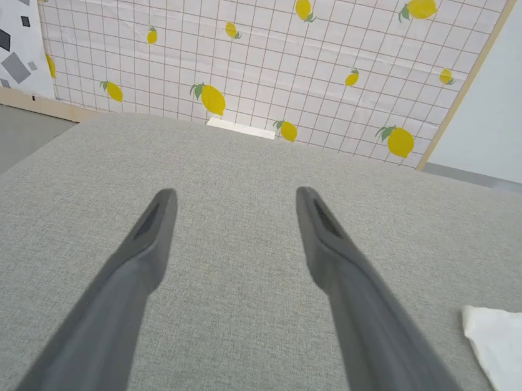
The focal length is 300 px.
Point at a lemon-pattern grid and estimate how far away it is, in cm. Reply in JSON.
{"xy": [325, 50], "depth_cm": 81.3}
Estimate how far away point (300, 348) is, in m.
0.201
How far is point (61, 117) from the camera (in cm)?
110.9
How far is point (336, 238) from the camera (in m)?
0.080
